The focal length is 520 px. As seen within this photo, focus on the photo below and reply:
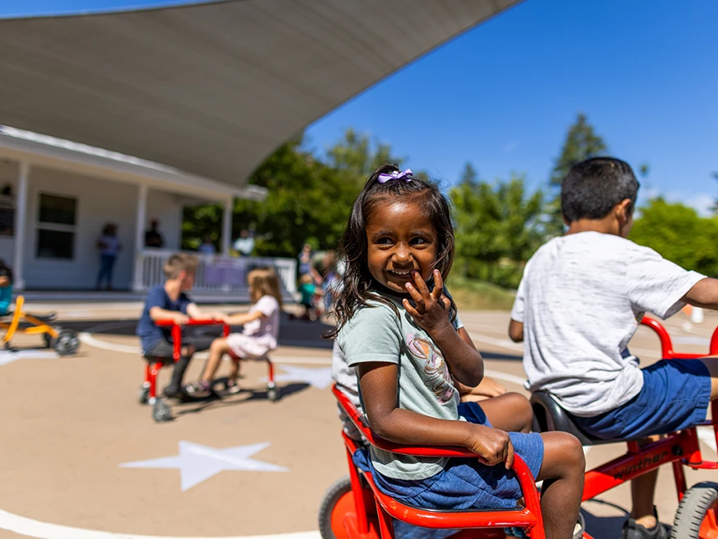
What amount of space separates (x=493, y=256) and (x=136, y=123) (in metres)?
18.6

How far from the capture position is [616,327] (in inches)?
76.4

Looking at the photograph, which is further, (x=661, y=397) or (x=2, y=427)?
(x=2, y=427)

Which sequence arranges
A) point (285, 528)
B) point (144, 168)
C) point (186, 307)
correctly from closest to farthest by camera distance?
point (285, 528) < point (186, 307) < point (144, 168)

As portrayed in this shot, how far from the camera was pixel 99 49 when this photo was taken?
24.9 feet

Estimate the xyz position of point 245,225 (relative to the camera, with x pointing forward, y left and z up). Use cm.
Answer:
(2292, 496, 195)

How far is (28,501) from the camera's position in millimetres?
2654

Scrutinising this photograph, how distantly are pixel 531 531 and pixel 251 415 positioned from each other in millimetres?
3155

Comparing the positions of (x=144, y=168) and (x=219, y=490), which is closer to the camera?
(x=219, y=490)

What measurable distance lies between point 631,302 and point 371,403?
44.3 inches

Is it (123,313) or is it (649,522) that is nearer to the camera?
(649,522)

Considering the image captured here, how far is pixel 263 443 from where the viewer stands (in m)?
3.64

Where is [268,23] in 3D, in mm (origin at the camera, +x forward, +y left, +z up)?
(7576, 1313, 3582)

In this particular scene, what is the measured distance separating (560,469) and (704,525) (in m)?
0.96

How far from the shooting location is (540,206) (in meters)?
26.8

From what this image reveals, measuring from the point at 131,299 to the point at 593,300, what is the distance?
11.7m

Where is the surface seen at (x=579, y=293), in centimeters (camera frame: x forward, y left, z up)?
(200, -85, -9)

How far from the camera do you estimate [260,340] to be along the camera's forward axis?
182 inches

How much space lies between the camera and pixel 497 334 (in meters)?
9.42

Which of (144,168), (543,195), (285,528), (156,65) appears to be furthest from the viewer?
(543,195)

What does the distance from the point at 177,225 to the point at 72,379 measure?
39.5 feet

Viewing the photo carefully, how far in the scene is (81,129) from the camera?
8.98 m

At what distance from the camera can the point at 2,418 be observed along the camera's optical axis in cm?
384
